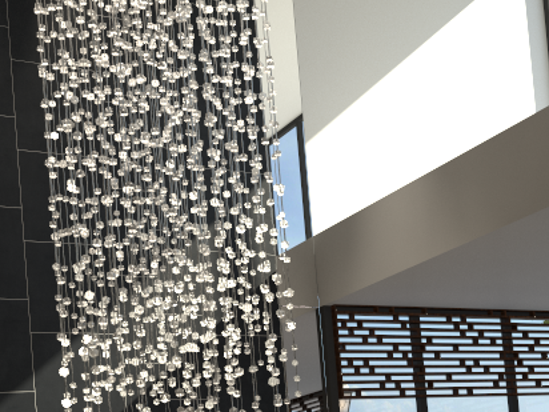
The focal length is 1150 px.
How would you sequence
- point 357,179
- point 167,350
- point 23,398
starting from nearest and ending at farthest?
point 23,398
point 167,350
point 357,179

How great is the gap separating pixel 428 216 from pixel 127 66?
73.6 inches

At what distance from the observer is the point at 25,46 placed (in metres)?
7.65

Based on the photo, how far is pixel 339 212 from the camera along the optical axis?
8315 mm

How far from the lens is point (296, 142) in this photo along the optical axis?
8316 mm

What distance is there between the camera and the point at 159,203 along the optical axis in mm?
6479

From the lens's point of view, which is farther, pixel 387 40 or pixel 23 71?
pixel 387 40

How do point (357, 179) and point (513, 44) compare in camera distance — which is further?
point (513, 44)

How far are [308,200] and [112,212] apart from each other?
4.63 feet

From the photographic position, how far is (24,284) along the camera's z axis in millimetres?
7194

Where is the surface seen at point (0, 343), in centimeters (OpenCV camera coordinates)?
(-161, 82, 702)

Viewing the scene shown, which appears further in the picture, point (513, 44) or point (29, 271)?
point (513, 44)

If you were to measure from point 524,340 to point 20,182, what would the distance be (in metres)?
3.85

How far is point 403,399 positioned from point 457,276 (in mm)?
1219

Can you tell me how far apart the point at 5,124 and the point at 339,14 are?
2627 mm

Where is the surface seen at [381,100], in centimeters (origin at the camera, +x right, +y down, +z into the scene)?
(80, -75, 874)

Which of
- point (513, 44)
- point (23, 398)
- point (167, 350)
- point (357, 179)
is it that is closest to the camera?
point (23, 398)

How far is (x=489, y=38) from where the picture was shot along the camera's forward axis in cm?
937

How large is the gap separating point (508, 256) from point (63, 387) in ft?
9.20

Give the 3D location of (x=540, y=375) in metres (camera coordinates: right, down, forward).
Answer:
(2.05, 1.28, 8.71)

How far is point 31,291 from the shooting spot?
7.20 metres

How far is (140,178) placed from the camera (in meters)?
6.96

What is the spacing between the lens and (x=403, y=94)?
29.0ft
